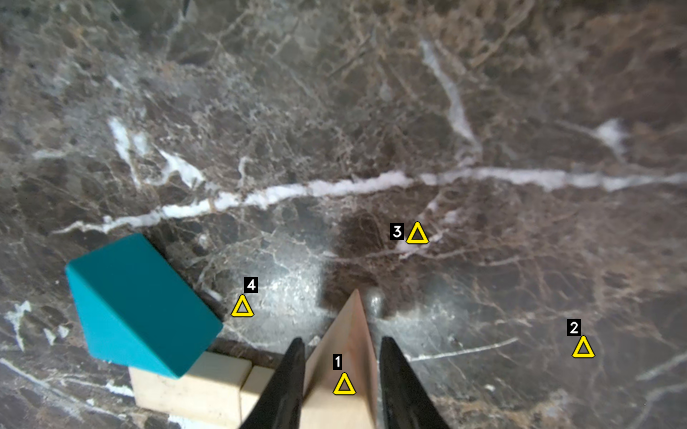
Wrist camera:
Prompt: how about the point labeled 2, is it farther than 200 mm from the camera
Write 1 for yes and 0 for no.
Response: 0

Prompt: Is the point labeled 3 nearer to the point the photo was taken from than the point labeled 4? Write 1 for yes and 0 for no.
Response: 1

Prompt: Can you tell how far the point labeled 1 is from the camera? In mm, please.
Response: 81 mm

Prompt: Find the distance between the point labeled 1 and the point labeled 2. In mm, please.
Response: 100 mm

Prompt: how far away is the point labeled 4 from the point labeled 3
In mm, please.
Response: 90 mm

